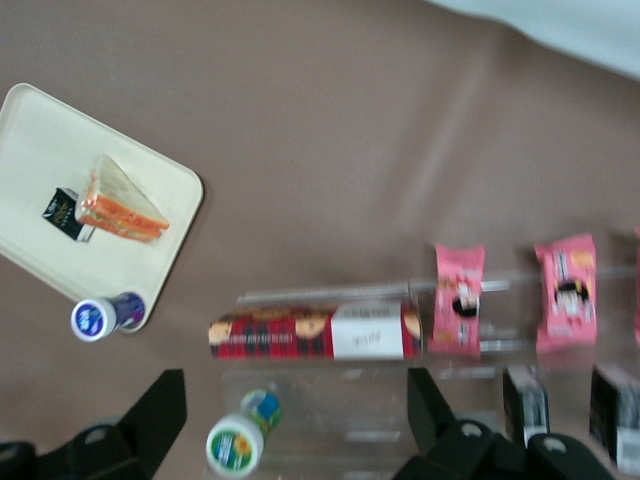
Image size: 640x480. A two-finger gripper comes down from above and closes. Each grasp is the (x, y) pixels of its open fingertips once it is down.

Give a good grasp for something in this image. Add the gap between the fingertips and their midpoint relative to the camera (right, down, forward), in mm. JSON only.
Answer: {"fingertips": [[99, 289], [112, 341]], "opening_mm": 75, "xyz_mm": [-304, 105, 532]}

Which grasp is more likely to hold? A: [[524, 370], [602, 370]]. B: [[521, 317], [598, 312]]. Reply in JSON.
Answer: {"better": "B", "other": "misses"}

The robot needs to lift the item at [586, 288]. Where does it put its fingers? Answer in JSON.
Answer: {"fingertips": [[520, 290], [598, 284]]}

